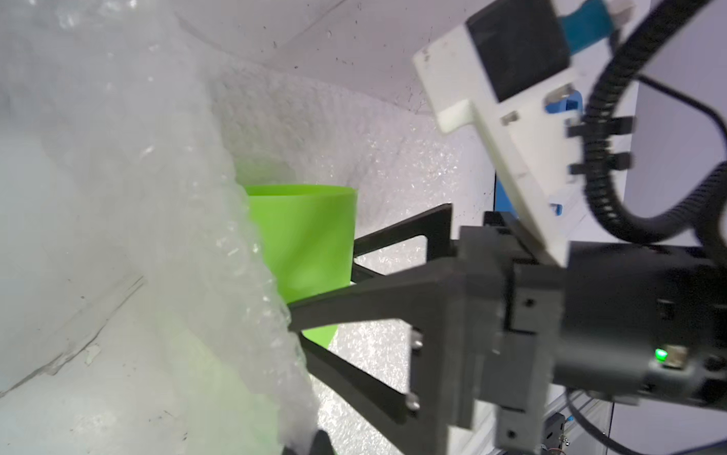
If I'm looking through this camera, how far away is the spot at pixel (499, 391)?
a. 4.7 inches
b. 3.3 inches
a

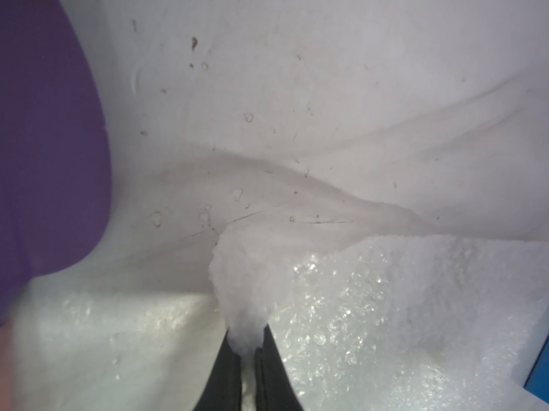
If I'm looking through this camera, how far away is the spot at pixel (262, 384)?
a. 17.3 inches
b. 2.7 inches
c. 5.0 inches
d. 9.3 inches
b

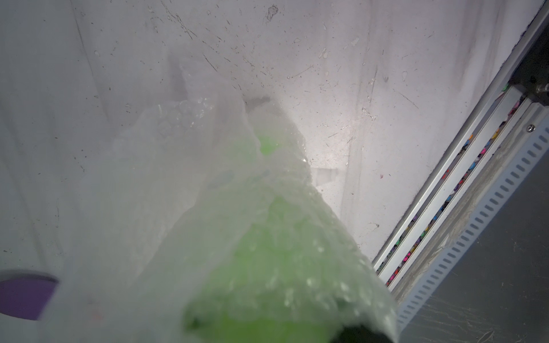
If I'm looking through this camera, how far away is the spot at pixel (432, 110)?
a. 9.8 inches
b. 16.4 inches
a

